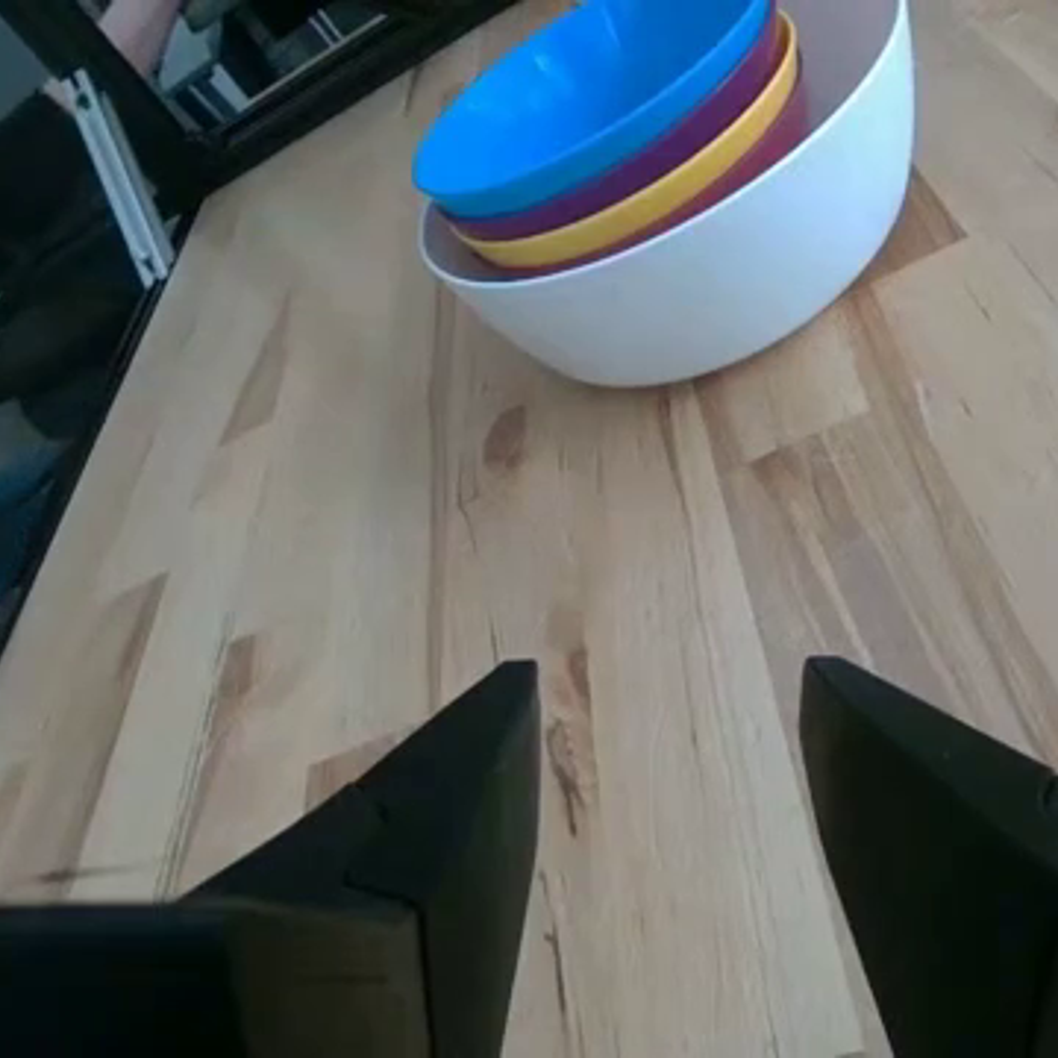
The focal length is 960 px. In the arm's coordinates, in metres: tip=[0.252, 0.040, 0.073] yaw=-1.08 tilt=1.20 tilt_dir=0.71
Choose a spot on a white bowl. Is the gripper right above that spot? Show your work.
White bowl: pixel (677, 307)
Where the gripper would land: (902, 964)
Error right in the image ≈ -0.009 m
Error up in the image ≈ 0.149 m
Image right, in the arm's axes = (cos(yaw), sin(yaw)) = (cos(-1.08), sin(-1.08)) = (0.471, -0.882)
Image up, in the arm's axes = (-sin(yaw), cos(yaw)) = (0.882, 0.471)
Move = error right × image right + error up × image up = -0.009 × (0.471, -0.882) + 0.149 × (0.882, 0.471) = (0.127, 0.078) m
Goal = tip + move = (0.252, 0.040) + (0.127, 0.078) = (0.379, 0.118) m
Length of the move = √(0.127² + 0.078²) = 0.149 m
Lined up (within 0.02 m)? 0.149 ≥ 0.02, so no
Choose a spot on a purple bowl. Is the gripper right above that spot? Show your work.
Purple bowl: pixel (689, 133)
Where the gripper would land: (902, 964)
Error right in the image ≈ 0.010 m, ignoring height (the point only appears left of the landing spot because of the viewpoint)
Error up in the image ≈ 0.172 m
Image right, in the arm's axes = (cos(yaw), sin(yaw)) = (cos(-1.08), sin(-1.08)) = (0.471, -0.882)
Image up, in the arm's axes = (-sin(yaw), cos(yaw)) = (0.882, 0.471)
Move = error right × image right + error up × image up = 0.010 × (0.471, -0.882) + 0.172 × (0.882, 0.471) = (0.156, 0.072) m
Goal = tip + move = (0.252, 0.040) + (0.156, 0.072) = (0.408, 0.112) m
Length of the move = √(0.156² + 0.072²) = 0.172 m
Lined up (within 0.02 m)? 0.172 ≥ 0.02, so no
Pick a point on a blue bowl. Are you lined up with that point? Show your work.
Blue bowl: pixel (618, 69)
Where the gripper would land: (902, 964)
Error right in the image ≈ -0.012 m
Error up in the image ≈ 0.271 m
Image right, in the arm's axes = (cos(yaw), sin(yaw)) = (cos(-1.08), sin(-1.08)) = (0.471, -0.882)
Image up, in the arm's axes = (-sin(yaw), cos(yaw)) = (0.882, 0.471)
Move = error right × image right + error up × image up = -0.012 × (0.471, -0.882) + 0.271 × (0.882, 0.471) = (0.233, 0.138) m
Goal = tip + move = (0.252, 0.040) + (0.233, 0.138) = (0.485, 0.178) m
Length of the move = √(0.233² + 0.138²) = 0.271 m
Lined up (within 0.02 m)? 0.271 ≥ 0.02, so no
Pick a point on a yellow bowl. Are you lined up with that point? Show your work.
Yellow bowl: pixel (592, 233)
Where the gripper would land: (902, 964)
Error right in the image ≈ -0.022 m
Error up in the image ≈ 0.165 m
Image right, in the arm's axes = (cos(yaw), sin(yaw)) = (cos(-1.08), sin(-1.08)) = (0.471, -0.882)
Image up, in the arm's axes = (-sin(yaw), cos(yaw)) = (0.882, 0.471)
Move = error right × image right + error up × image up = -0.022 × (0.471, -0.882) + 0.165 × (0.882, 0.471) = (0.135, 0.097) m
Goal = tip + move = (0.252, 0.040) + (0.135, 0.097) = (0.387, 0.137) m
Length of the move = √(0.135² + 0.097²) = 0.166 m
Lined up (within 0.02 m)? 0.166 ≥ 0.02, so no
